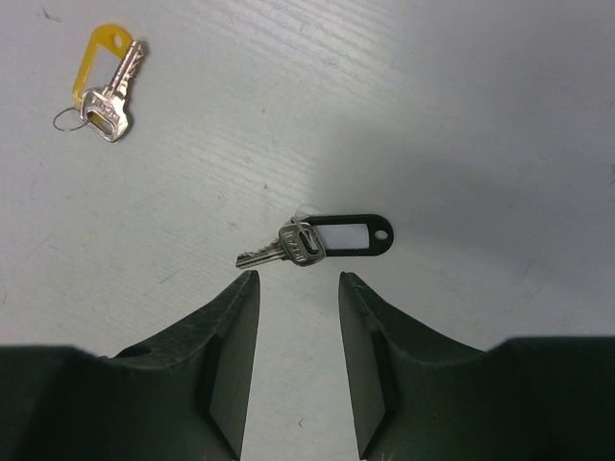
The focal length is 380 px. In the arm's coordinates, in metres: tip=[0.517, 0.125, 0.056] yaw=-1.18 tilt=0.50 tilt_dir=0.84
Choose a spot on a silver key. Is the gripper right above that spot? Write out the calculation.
Silver key: at (103, 112)
Where the gripper would land: (320, 230)
Error right in the picture ≈ -0.112 m
Error up in the picture ≈ 0.054 m
Picture right, in the arm's axes = (cos(yaw), sin(yaw)) = (cos(-1.18), sin(-1.18)) = (0.381, -0.925)
Picture up, in the arm's axes = (-sin(yaw), cos(yaw)) = (0.925, 0.381)
Move = error right × picture right + error up × picture up = -0.112 × (0.381, -0.925) + 0.054 × (0.925, 0.381) = (0.007, 0.124) m
Goal = tip + move = (0.517, 0.125) + (0.007, 0.124) = (0.524, 0.249) m
Length of the move = √(0.007² + 0.124²) = 0.124 m
Lined up (within 0.02 m)? 0.124 ≥ 0.02, so no
